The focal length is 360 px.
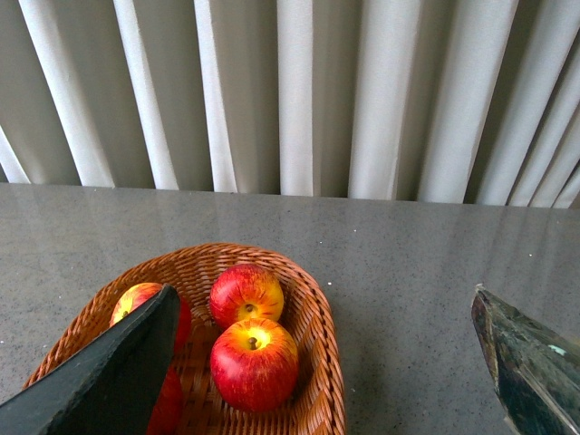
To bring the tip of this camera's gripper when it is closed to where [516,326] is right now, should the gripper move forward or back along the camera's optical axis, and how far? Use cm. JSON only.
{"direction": "back", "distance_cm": 2.1}

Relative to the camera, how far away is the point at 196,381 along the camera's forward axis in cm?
33.5

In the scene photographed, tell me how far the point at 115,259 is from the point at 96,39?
38.0 centimetres

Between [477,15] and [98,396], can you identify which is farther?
[477,15]

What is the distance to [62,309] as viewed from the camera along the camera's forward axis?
1.449 feet

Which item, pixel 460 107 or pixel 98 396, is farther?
pixel 460 107

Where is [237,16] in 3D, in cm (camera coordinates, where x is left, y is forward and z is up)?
(7.8, 54.6, 31.3)

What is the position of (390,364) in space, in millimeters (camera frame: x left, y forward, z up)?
(-104, 371, -146)

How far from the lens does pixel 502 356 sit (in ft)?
0.28

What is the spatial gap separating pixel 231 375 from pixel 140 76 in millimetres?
515

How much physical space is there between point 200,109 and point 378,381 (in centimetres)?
53.3

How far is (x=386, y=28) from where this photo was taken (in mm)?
518

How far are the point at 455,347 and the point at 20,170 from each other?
2.788 ft

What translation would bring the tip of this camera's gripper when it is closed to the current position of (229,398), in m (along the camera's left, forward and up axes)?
(0.054, 0.167, -0.110)

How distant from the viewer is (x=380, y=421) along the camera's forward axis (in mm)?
321

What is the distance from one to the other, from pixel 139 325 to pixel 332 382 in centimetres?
22.5

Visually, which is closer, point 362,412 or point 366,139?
point 362,412

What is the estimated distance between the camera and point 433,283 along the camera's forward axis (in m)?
0.48

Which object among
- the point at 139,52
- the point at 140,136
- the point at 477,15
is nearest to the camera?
the point at 477,15

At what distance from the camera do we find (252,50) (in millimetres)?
584

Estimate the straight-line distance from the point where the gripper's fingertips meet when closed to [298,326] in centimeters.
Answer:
27.2

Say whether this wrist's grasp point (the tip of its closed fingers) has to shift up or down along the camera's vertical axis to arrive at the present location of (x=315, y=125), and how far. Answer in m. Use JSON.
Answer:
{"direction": "up", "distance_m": 0.186}

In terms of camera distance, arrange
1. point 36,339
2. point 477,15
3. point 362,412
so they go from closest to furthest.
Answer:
point 362,412, point 36,339, point 477,15

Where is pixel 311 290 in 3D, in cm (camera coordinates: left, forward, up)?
(-2.2, 35.9, -6.7)

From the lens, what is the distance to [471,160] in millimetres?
623

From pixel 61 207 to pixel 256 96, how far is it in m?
0.42

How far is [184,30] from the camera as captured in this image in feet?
1.91
